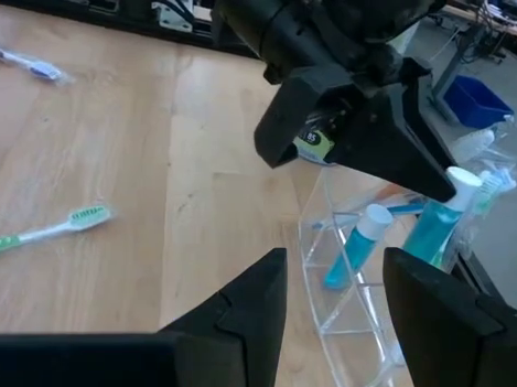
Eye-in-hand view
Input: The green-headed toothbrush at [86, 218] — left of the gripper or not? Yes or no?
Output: Yes
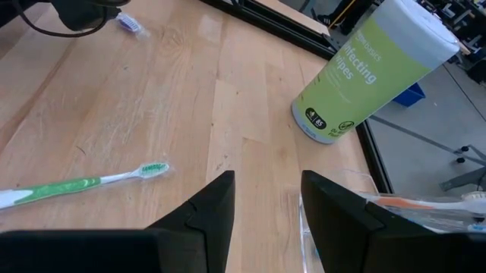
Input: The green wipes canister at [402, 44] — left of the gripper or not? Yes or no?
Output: No
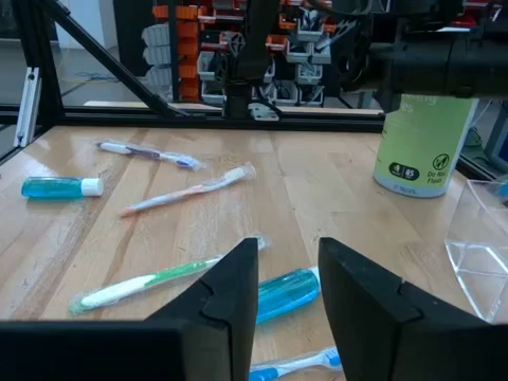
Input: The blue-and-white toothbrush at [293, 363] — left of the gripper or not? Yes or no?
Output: No
